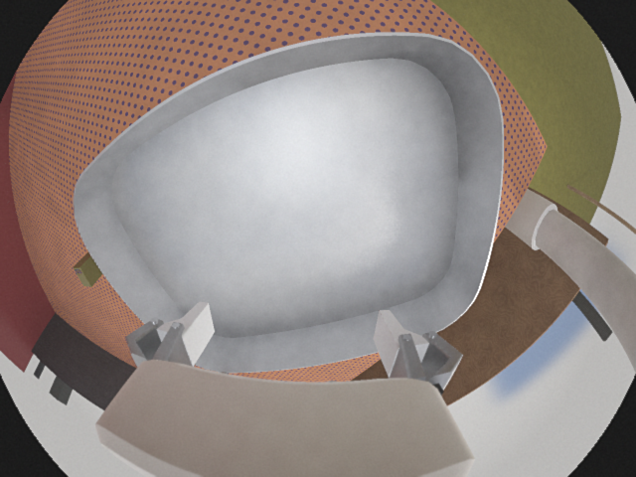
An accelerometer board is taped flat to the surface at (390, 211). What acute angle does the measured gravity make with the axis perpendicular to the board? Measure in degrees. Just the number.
0
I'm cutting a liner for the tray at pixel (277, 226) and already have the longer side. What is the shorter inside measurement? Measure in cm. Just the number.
29.1
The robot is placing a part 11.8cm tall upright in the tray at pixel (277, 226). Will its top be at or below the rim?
no
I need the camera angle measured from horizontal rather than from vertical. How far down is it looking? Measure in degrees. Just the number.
59
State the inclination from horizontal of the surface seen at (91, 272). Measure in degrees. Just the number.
90
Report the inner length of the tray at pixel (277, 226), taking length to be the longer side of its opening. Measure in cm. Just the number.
38.8
